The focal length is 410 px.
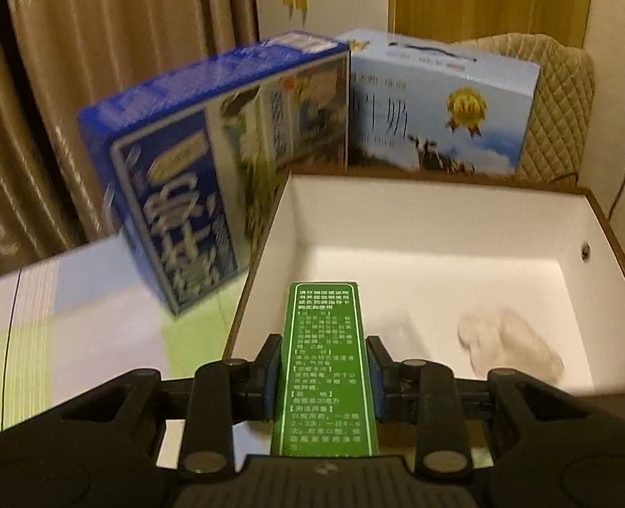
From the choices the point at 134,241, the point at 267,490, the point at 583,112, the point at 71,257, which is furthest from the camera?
the point at 583,112

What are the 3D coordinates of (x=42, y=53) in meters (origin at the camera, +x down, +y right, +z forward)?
(-0.610, -0.840, 0.954)

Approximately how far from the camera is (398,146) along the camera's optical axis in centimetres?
49.8

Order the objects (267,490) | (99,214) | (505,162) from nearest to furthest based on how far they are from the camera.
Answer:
(267,490), (505,162), (99,214)

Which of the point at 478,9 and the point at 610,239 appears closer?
the point at 610,239

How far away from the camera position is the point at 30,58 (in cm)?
94.2

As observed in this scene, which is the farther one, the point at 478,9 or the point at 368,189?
the point at 478,9

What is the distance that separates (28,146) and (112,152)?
46.07 inches

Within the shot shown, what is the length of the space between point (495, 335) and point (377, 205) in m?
0.189

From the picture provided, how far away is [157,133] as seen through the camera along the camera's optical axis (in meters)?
0.306

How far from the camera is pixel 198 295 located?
1.445ft

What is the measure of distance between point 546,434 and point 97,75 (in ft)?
4.656

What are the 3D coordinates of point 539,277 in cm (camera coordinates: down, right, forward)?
(3.0, 27.5, 44.3)

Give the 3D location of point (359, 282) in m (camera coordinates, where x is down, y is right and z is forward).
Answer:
(0.032, 0.053, 0.460)

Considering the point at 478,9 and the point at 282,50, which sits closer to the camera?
the point at 282,50

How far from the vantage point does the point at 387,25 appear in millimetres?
532

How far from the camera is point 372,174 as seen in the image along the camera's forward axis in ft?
1.369

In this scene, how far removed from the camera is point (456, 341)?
1.292 feet

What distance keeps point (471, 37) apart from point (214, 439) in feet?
2.261

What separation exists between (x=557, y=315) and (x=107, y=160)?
18.72 inches

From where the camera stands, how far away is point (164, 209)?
352 mm

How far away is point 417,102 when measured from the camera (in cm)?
44.5

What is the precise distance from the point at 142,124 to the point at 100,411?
10.50 inches
